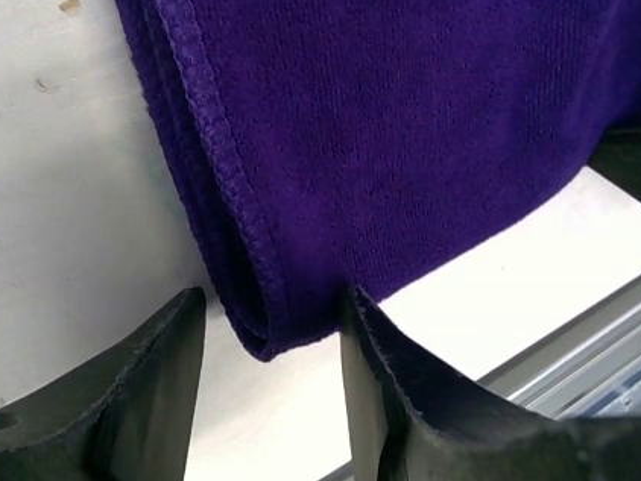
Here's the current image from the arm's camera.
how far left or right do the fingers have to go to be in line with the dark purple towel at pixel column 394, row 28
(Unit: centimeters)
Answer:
3 cm to the right
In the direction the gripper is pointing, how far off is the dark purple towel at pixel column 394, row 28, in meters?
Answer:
About 0.03 m
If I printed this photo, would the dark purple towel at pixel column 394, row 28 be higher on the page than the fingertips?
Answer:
Yes
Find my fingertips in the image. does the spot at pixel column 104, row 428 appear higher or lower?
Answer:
Lower
